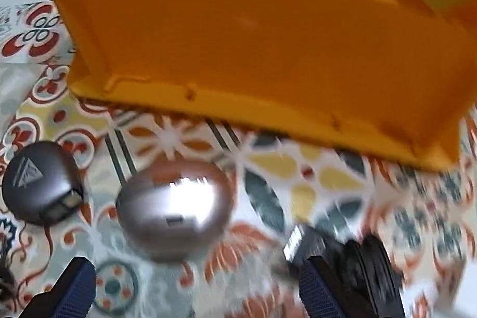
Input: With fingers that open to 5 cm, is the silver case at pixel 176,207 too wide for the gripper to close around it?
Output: yes
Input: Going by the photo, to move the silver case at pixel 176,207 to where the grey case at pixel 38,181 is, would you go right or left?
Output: left
